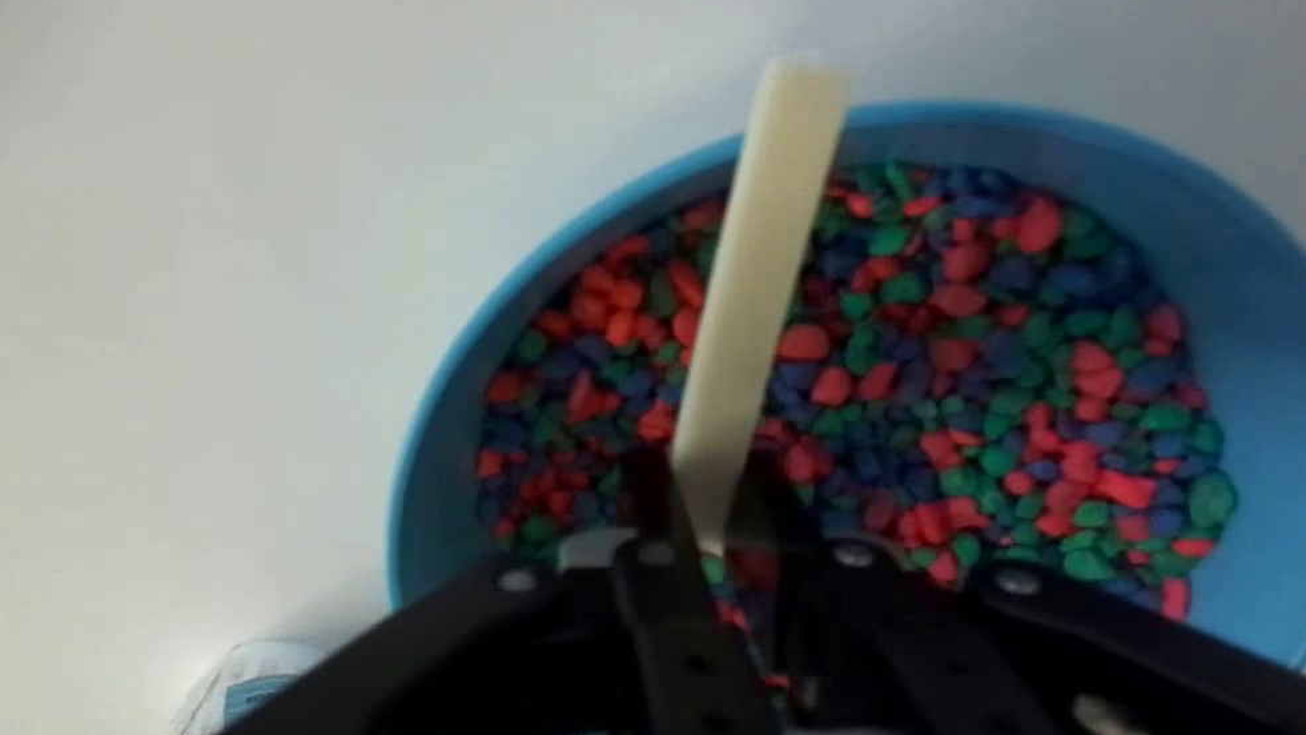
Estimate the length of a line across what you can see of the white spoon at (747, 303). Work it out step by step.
Real size ~ 1.2 cm
Endpoints: (706, 292), (788, 315)
Size in the image = sqrt((788 - 706)**2 + (315 - 292)**2) = 85 px
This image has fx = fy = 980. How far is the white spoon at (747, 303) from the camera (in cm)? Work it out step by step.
Distance from the camera = focal length * real size / size in the image = 980 * 1.2 / 85 = 13.8 cm
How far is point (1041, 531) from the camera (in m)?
0.203
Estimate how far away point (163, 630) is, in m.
0.280
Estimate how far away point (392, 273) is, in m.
0.225
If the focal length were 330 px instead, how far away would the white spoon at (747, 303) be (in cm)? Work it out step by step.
Distance from the camera = focal length * real size / size in the image = 330 * 1.2 / 85 = 4.7 cm
